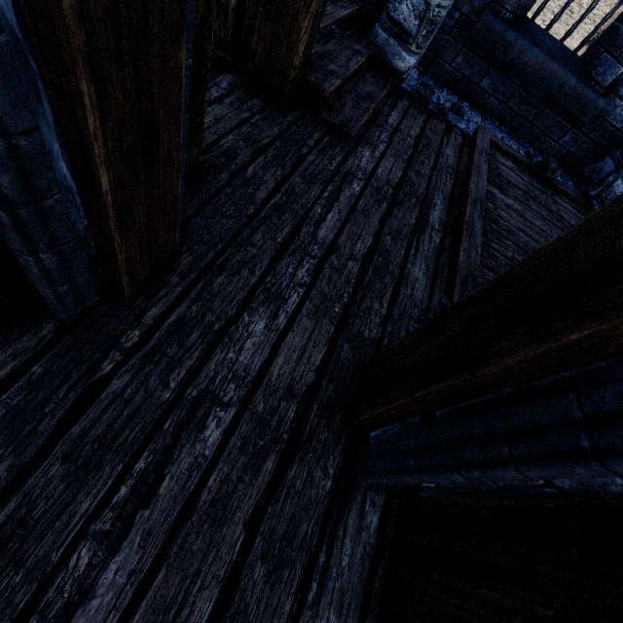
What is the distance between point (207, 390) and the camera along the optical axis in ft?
4.28

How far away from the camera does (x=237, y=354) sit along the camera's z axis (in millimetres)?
1425

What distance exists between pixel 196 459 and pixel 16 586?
1.76 ft

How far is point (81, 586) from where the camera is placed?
917 mm

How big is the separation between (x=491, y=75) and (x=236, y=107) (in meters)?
3.78

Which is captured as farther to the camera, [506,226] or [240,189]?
[506,226]

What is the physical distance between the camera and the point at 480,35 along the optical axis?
3.73 metres

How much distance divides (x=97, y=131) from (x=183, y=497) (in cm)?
114

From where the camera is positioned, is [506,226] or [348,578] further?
[506,226]

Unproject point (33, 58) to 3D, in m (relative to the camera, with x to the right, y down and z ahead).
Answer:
(-0.57, -0.51, 0.63)

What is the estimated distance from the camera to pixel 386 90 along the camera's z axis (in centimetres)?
335

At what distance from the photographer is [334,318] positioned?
68.1 inches

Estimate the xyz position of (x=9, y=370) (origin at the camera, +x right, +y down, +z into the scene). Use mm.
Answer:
(-1059, 206, 1092)

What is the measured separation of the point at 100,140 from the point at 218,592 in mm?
1362

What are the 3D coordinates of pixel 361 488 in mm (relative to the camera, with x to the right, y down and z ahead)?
(218, 767, 1352)

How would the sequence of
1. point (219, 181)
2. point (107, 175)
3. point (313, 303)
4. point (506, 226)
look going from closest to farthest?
1. point (107, 175)
2. point (313, 303)
3. point (219, 181)
4. point (506, 226)

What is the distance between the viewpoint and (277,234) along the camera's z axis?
187cm

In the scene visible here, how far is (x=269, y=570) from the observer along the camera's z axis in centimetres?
110

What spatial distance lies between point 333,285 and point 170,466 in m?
1.20

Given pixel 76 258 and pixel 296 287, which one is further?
pixel 296 287

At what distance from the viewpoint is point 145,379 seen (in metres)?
1.24

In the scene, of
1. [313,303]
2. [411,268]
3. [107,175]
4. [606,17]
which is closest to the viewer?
[107,175]

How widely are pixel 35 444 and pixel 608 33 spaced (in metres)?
6.38
